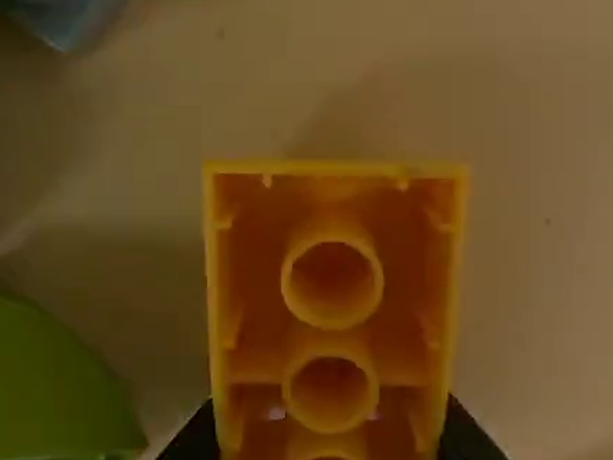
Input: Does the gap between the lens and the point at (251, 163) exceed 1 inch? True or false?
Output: true
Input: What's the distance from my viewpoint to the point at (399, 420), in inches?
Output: 3.2 inches
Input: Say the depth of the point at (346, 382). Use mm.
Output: 78 millimetres
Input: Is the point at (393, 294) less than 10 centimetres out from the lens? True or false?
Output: true
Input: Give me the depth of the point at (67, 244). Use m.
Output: 0.094 metres
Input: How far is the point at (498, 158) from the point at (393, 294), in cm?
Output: 3.1 centimetres
